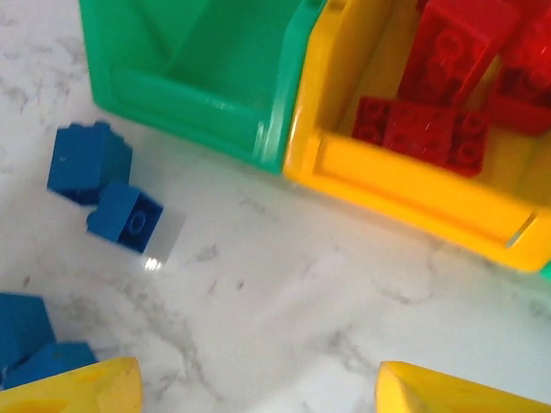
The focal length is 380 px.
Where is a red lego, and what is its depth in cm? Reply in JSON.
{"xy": [461, 36], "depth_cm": 15.7}
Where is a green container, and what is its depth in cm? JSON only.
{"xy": [206, 71], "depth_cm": 24.5}
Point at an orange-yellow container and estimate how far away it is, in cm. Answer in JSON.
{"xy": [503, 213], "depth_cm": 15.3}
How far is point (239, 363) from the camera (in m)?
0.199
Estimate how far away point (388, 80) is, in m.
0.219
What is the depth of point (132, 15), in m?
0.206
